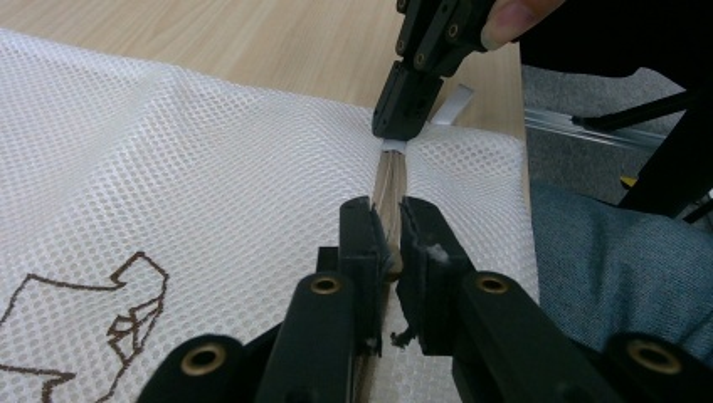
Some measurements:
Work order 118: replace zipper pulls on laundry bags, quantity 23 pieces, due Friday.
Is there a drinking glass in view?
No, there isn't.
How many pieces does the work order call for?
23 pieces
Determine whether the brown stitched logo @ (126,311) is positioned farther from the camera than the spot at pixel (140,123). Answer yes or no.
no
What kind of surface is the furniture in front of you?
It is a light wood-grain tabletop.
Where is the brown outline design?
It is on the white mesh fabric, at the lower left of your view.
